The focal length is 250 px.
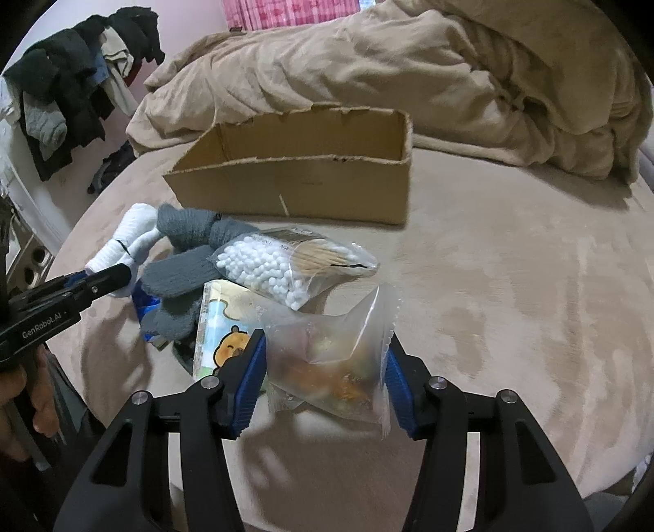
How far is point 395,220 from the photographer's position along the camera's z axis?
21.2 cm

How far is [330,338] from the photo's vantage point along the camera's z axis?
11.1 centimetres

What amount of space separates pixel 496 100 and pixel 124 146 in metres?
1.87

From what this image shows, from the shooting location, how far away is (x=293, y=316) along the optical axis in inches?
5.09

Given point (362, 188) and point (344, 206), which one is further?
point (344, 206)

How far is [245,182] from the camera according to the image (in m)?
0.21

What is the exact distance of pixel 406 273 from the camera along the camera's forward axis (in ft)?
0.62

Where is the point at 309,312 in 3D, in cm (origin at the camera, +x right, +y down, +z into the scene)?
(-1.0, 3.1, 17.8)

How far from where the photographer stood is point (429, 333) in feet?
0.52

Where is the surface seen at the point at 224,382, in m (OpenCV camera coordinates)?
(-0.035, 0.040, 0.077)

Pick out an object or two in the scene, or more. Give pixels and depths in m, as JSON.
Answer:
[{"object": "box", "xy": [310, 188], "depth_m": 0.204}]

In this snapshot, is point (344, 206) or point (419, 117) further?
point (419, 117)

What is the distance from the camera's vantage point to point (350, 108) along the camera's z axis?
0.24 metres

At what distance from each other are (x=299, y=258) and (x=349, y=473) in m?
0.14

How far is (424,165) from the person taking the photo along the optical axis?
0.28m

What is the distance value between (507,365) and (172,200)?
1.400 feet

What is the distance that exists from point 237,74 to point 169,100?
0.688ft
